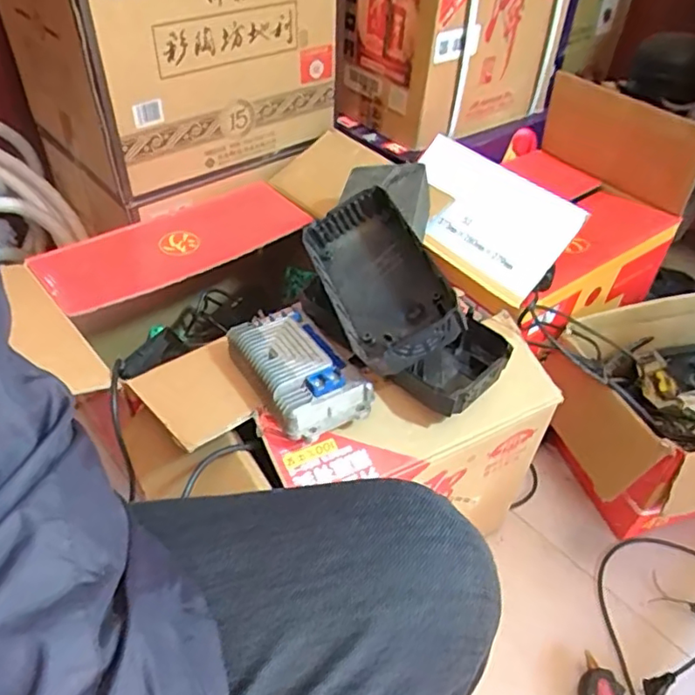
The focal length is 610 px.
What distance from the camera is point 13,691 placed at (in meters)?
0.21

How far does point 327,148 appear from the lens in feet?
3.15

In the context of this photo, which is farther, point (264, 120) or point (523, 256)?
point (264, 120)

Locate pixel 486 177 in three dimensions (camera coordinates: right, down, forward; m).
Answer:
(0.187, -0.228, 0.816)

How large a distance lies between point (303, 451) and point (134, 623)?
1.095 feet

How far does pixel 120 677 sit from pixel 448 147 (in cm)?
77.2

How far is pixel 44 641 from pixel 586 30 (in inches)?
57.63

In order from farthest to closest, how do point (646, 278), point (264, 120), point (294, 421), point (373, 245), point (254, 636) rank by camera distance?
point (646, 278) → point (264, 120) → point (373, 245) → point (294, 421) → point (254, 636)

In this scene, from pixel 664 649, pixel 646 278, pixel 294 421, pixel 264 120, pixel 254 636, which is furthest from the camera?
pixel 646 278

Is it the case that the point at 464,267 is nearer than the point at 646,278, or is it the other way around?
the point at 464,267

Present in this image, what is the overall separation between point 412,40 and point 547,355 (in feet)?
1.52

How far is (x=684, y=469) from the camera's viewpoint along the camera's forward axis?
2.358ft

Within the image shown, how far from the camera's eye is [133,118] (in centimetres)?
75.7

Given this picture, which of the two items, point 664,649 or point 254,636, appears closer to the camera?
point 254,636

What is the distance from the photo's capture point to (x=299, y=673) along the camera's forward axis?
26.2cm

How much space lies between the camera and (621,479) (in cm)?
75.6

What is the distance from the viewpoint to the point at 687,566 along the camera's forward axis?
807 millimetres

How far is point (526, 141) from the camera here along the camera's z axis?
3.276 ft

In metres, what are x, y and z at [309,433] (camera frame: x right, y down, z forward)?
(-0.034, 0.077, 0.542)

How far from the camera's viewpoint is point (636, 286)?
98.9 cm

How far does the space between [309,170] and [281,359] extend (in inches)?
18.74

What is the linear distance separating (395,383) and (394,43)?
521 mm

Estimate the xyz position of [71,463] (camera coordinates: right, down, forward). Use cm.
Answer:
(-11.9, 5.0, 25.9)
